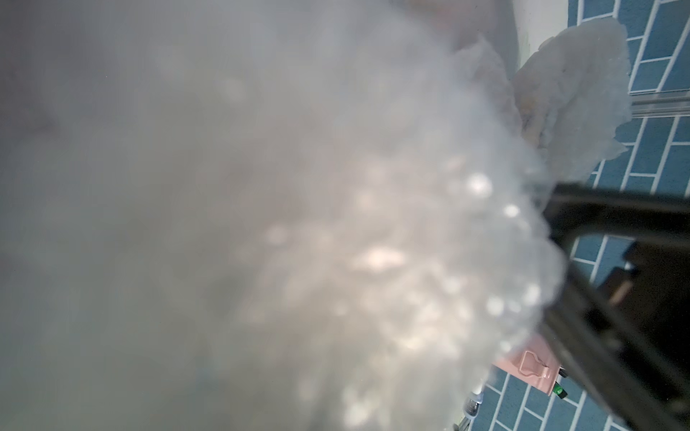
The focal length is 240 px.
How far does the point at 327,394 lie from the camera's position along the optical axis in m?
0.07

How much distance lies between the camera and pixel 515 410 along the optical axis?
21.99 inches

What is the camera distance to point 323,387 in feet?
0.23

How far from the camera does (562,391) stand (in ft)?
1.51

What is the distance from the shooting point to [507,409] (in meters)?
0.57

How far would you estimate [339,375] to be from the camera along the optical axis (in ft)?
0.23

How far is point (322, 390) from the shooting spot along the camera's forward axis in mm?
69

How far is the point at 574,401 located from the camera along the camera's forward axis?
49.2 cm

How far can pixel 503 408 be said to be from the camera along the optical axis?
0.57 m
